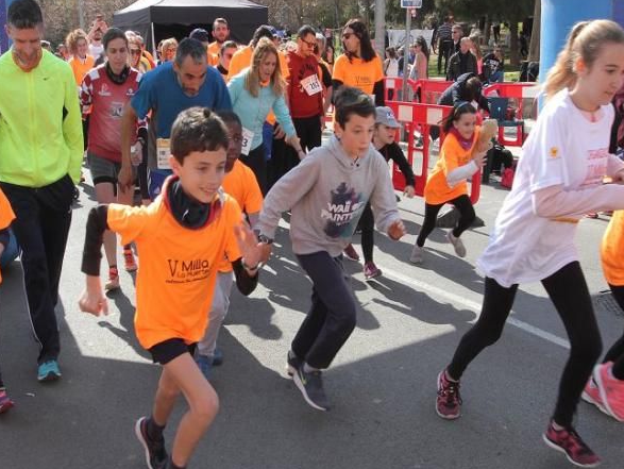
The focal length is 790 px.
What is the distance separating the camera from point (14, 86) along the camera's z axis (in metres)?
4.45

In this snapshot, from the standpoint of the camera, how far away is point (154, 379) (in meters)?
4.58

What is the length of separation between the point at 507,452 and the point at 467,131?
3516 millimetres

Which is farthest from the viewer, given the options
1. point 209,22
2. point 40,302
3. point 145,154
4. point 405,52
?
point 209,22

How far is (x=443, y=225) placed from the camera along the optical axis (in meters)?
8.31

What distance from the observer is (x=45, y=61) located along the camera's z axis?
4.57 m

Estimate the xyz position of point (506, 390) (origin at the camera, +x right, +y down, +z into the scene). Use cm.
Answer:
(109, 88, 444)

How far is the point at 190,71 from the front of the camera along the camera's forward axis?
5.10 metres

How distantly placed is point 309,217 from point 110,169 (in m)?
2.59

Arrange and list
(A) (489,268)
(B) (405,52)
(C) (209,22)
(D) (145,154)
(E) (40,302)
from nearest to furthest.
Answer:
(A) (489,268)
(E) (40,302)
(D) (145,154)
(B) (405,52)
(C) (209,22)

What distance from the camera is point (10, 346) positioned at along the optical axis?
199 inches

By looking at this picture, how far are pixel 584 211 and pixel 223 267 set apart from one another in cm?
150

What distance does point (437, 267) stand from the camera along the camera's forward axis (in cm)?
687

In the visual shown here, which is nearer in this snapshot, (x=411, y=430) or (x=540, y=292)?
(x=411, y=430)

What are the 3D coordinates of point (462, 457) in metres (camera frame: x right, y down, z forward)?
(0.71, 1.06, 3.73)

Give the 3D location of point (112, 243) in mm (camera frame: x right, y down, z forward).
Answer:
(-1607, 69, 6280)

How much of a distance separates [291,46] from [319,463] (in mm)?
7964

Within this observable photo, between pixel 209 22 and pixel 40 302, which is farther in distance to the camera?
pixel 209 22

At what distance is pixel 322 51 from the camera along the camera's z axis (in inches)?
551

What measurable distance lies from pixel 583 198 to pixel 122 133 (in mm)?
3353

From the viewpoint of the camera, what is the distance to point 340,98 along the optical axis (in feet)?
13.8

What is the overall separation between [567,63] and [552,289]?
38.8 inches

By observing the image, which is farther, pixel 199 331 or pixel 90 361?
pixel 90 361
